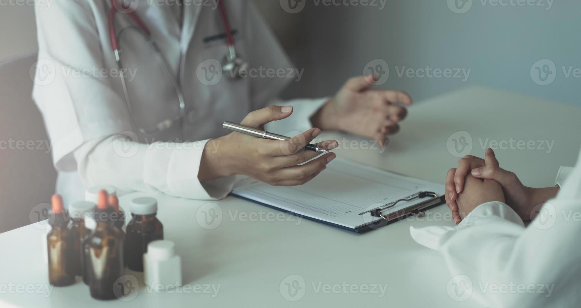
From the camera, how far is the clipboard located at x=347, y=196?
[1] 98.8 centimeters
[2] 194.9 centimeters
1
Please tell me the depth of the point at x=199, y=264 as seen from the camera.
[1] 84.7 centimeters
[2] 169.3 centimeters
1
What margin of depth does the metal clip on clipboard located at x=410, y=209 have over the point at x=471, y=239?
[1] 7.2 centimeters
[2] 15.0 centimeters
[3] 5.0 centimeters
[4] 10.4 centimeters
2
